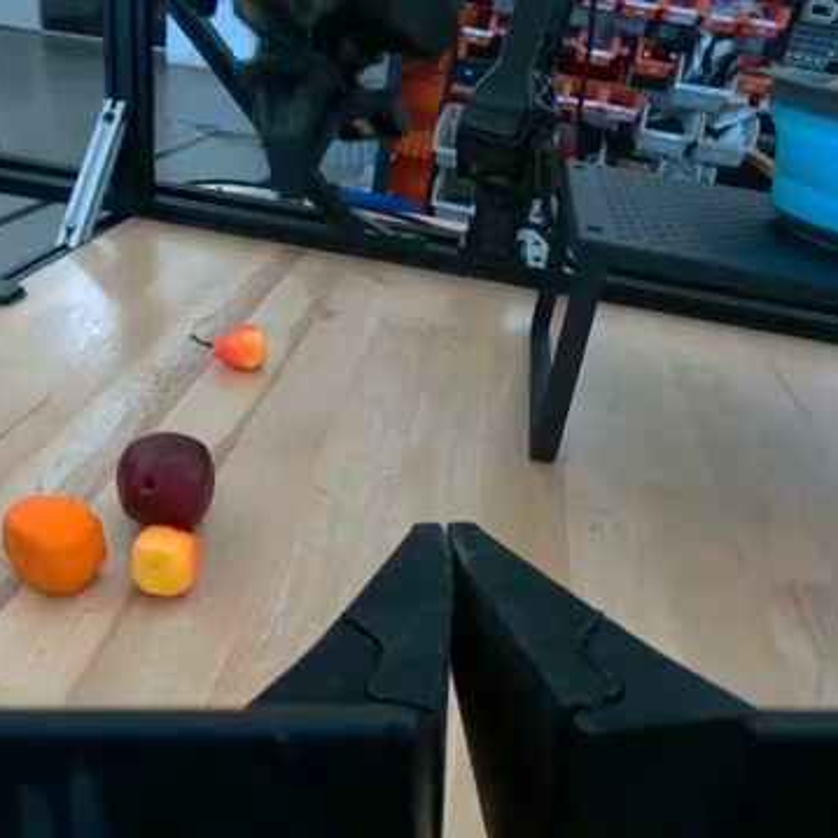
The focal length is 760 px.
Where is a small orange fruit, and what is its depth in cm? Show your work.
Pixel: (50, 526)
Endpoints: (3, 545), (106, 545)
Size in the image = 106 − 3 = 103 px
Real size ≈ 4.0 cm
Depth = focal length × real size ÷ size in the image = 760 × 4.0 ÷ 103 = 29.5 cm
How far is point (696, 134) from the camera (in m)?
2.07
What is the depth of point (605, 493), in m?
0.44
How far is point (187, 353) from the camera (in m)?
0.52
